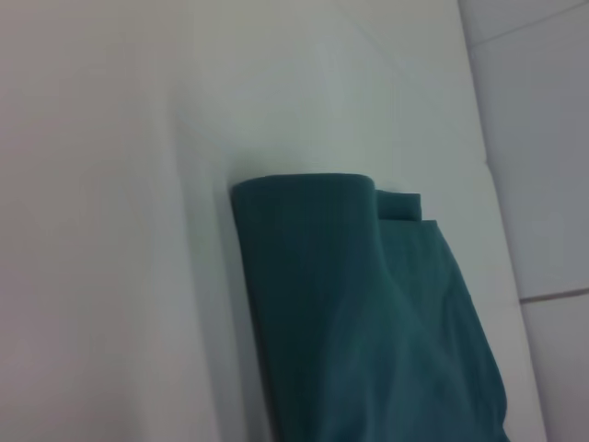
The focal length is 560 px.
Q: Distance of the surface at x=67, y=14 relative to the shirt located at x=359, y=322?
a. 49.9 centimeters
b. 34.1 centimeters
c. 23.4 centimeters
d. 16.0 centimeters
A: d.
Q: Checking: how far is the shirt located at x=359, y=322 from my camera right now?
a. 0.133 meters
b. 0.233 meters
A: b.
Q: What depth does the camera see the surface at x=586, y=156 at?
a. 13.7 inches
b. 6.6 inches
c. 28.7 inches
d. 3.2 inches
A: c.
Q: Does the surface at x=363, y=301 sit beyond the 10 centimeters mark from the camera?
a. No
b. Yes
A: b.
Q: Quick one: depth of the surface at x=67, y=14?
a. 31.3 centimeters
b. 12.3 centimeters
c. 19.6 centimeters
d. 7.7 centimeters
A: c.
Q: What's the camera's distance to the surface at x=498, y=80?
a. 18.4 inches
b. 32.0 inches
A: b.
